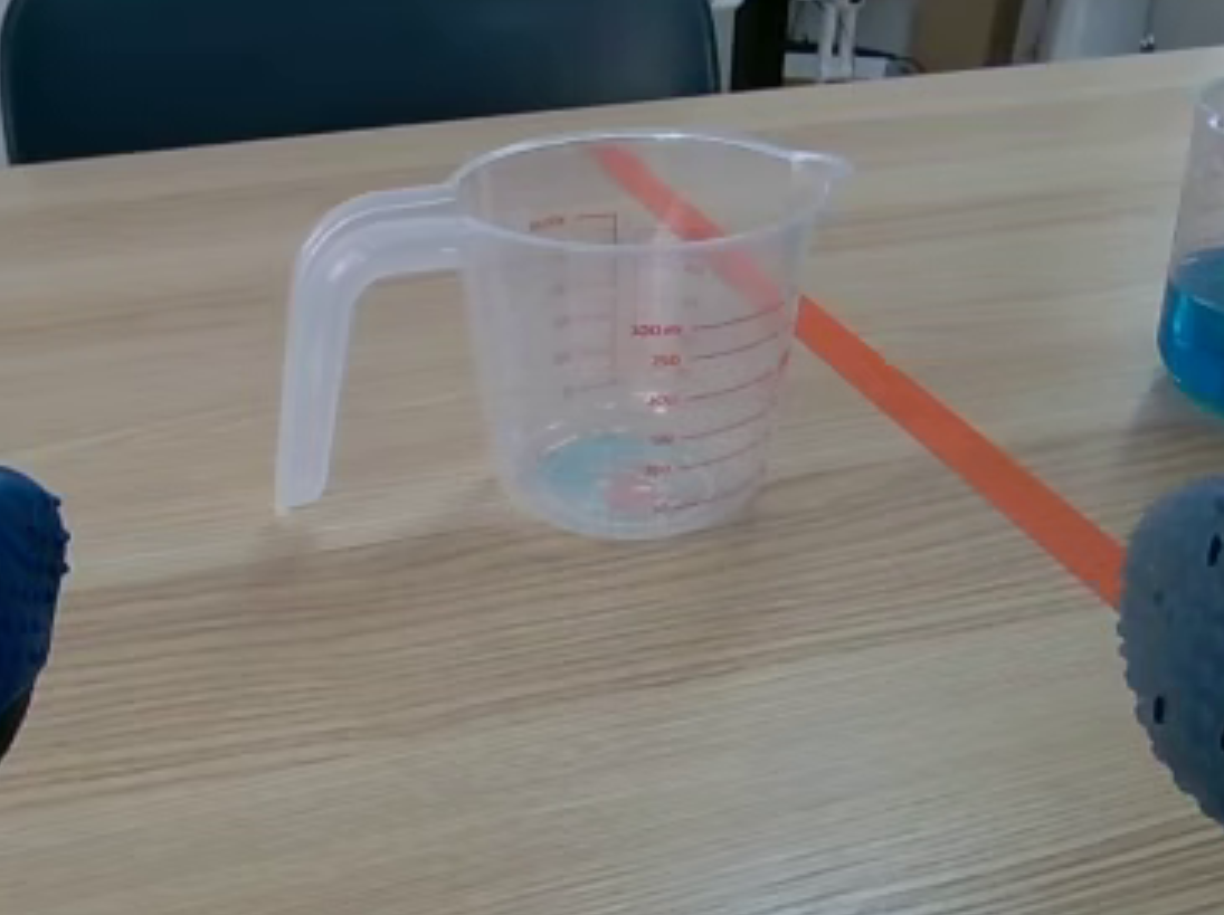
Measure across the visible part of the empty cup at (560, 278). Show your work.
Actual span ≈ 10.7 cm
Endpoints: (537, 518), (574, 135)
Span in pixels = √((574 - 537)² + (518 - 135)²) = 385 px
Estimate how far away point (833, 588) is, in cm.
32.8
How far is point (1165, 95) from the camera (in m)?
0.705
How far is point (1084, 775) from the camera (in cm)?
26.8
